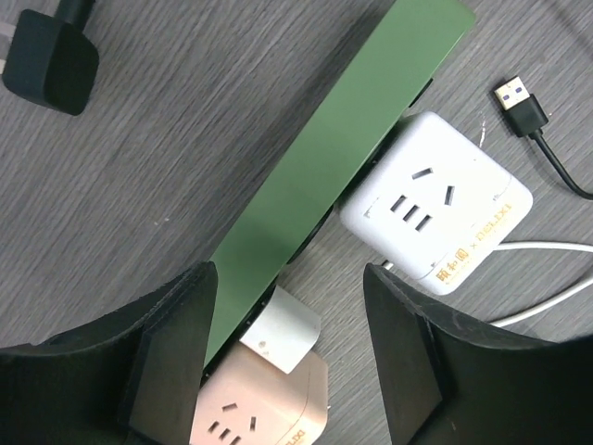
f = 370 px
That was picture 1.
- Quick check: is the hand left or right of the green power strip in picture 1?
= left
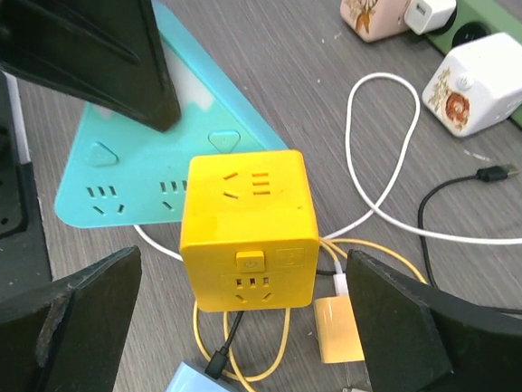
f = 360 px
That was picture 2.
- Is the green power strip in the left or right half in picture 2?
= right
